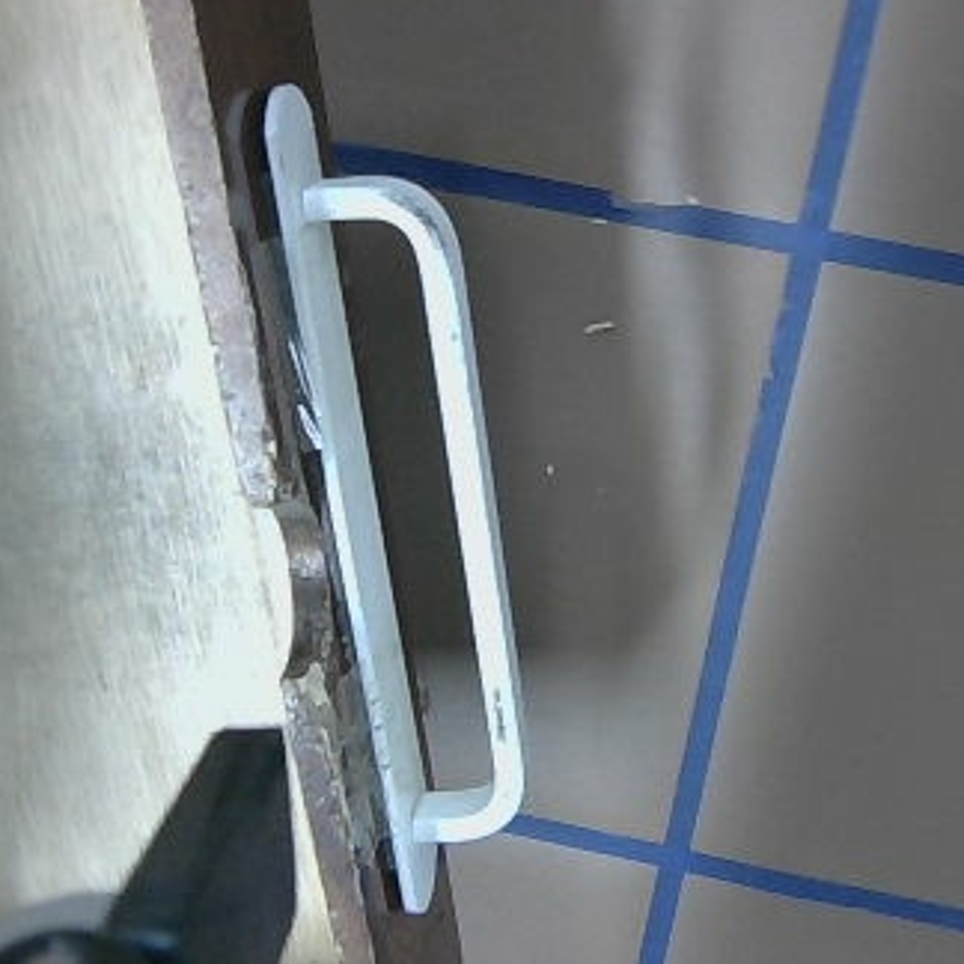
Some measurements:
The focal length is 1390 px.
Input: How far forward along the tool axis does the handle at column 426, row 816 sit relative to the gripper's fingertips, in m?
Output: 0.168
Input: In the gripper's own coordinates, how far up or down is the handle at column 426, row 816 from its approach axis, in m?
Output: down 0.098
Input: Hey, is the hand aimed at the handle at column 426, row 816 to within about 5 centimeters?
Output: no
